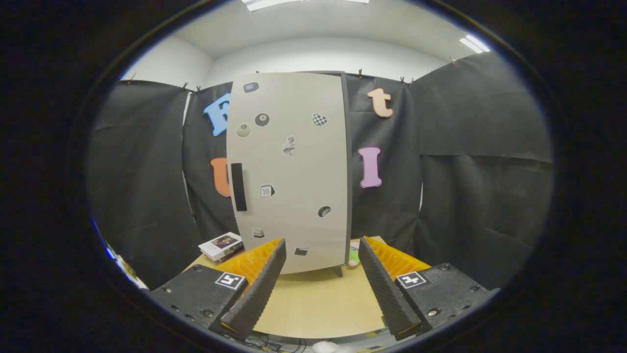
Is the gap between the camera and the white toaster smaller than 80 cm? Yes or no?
not in the image
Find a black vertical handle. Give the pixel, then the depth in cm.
(238, 187), 41.9 cm
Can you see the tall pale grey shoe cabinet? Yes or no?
yes
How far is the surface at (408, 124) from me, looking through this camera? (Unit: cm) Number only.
98.8
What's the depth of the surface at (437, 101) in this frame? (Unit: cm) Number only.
71.6
